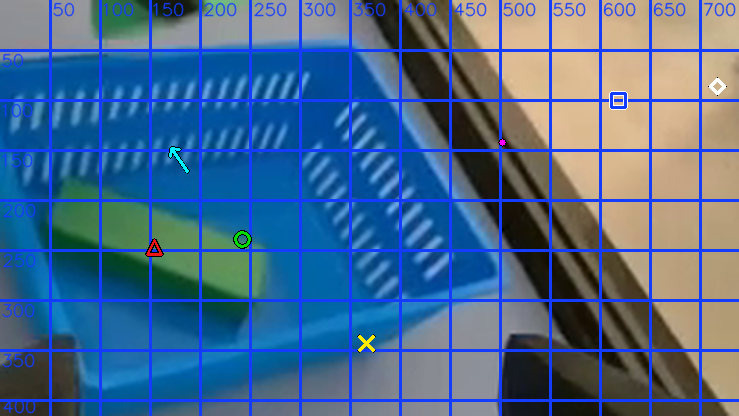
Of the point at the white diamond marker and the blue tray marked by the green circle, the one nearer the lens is the blue tray marked by the green circle.
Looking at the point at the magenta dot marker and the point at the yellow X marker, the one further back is the point at the magenta dot marker.
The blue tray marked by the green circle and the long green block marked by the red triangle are 4.4 cm apart.
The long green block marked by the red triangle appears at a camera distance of 29.9 cm.
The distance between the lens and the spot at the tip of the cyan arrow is 32.8 cm.
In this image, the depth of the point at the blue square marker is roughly 218.7 cm.
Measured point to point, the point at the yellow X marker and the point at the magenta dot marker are 14.2 cm apart.
